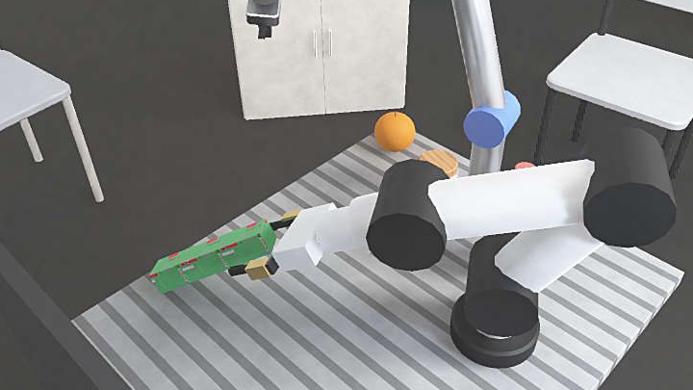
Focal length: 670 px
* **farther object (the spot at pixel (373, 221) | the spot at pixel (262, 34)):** The spot at pixel (262, 34)
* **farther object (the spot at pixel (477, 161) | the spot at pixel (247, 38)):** The spot at pixel (247, 38)
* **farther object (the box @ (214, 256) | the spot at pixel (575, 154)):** The spot at pixel (575, 154)
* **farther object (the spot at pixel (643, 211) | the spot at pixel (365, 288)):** The spot at pixel (365, 288)
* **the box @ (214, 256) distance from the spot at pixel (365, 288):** 23.2 cm
